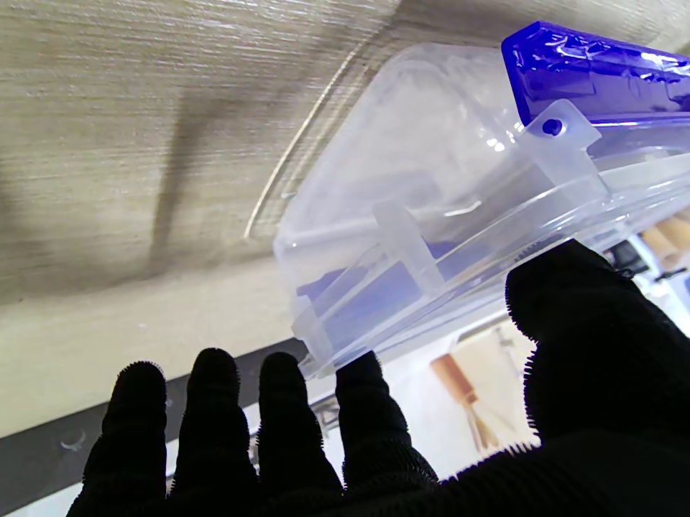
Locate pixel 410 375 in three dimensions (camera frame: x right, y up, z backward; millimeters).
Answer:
(105, -191, -651)

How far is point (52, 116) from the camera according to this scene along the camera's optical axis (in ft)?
0.279

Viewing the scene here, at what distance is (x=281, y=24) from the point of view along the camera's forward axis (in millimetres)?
91

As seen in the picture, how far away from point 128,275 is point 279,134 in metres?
0.099

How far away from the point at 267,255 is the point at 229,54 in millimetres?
135

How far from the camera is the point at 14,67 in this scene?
72mm

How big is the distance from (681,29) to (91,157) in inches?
9.71

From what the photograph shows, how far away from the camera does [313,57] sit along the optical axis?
0.345 feet

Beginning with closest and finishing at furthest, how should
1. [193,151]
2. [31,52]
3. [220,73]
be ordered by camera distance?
[31,52], [220,73], [193,151]

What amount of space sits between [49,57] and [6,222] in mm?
60

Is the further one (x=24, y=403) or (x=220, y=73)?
(x=24, y=403)

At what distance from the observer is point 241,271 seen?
22.6 centimetres

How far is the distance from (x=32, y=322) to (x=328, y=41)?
178 millimetres

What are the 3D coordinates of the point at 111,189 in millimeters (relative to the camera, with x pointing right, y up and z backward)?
(-72, 21, -115)

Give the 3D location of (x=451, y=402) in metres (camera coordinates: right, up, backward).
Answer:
(0.175, -0.239, -0.665)

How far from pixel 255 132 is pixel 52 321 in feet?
0.470

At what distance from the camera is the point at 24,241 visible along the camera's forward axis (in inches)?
4.66

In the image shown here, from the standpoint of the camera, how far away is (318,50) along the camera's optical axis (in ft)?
0.339

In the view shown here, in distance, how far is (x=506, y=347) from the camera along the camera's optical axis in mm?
768

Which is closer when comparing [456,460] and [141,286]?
[141,286]

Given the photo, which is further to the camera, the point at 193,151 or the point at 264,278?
the point at 264,278

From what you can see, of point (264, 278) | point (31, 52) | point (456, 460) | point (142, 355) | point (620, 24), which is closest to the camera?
point (31, 52)

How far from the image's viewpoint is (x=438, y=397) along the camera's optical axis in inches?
25.83
